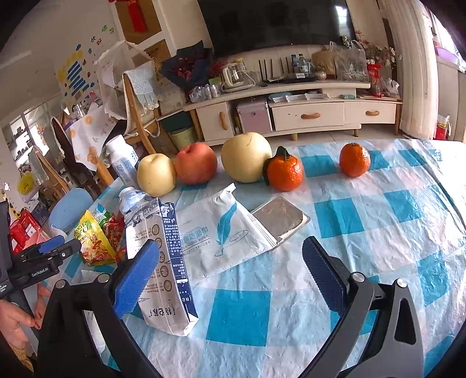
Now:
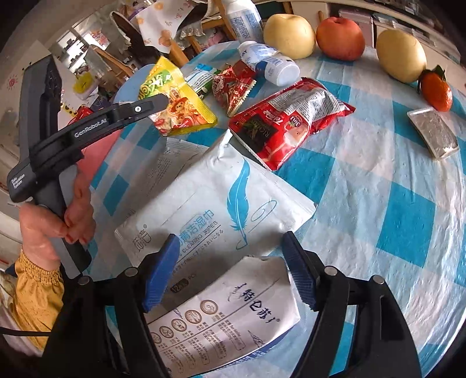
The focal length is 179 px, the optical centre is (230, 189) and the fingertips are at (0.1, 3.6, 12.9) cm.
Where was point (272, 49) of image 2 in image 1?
[141, 193]
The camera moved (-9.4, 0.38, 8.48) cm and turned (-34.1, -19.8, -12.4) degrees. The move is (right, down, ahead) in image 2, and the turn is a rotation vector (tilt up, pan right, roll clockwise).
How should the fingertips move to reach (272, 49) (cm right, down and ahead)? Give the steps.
In image 1: (141, 193)
Lens distortion: too large to triangulate
Depth ≈ 18.1 cm
Right of the camera ≈ 5.7 cm
Down from the camera ≈ -19.0 cm
Offset = (right, down, depth) - fingertips = (5.7, -19.0, 18.1) - (0.1, 3.6, 12.9) = (5.6, -22.6, 5.2) cm
Between the fingers? no
